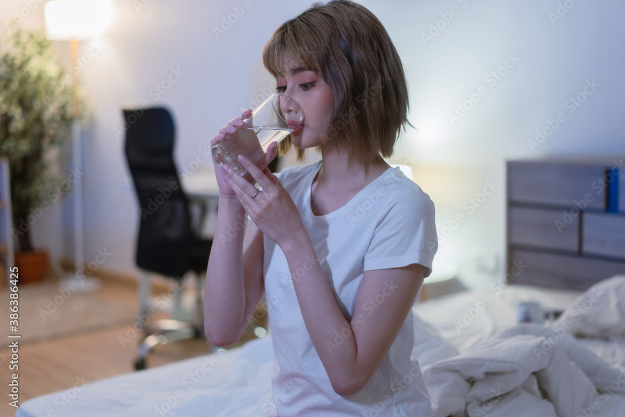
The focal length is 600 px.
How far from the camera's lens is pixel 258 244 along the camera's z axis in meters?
1.16

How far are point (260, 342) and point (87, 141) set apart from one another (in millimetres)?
3421

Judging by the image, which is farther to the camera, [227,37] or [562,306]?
[227,37]

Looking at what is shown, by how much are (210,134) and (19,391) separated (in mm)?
1856

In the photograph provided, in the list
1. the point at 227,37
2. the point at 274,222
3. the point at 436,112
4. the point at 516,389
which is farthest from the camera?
the point at 227,37

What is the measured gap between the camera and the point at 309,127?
1.01m

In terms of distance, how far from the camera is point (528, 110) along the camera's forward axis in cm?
250

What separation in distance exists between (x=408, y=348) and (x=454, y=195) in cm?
194

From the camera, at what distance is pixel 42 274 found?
4.39 metres

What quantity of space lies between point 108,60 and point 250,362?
3.38 meters

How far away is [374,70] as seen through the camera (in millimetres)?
1013

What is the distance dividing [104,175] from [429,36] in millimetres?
2761

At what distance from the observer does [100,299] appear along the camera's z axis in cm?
399

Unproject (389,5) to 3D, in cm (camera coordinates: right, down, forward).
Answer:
(36, -95, 282)

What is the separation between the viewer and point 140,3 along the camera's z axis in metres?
4.06

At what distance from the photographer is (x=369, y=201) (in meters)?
1.03

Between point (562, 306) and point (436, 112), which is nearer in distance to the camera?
point (562, 306)

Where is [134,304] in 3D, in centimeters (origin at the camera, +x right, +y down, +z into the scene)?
(-115, 62, 389)

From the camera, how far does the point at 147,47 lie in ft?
13.3

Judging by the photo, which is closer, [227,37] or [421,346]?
[421,346]

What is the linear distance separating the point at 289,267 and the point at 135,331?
2.67 m

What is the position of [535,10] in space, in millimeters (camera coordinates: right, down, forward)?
(843, -745, 2279)

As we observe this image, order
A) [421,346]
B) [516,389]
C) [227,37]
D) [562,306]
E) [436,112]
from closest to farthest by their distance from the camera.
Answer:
[516,389] < [421,346] < [562,306] < [436,112] < [227,37]
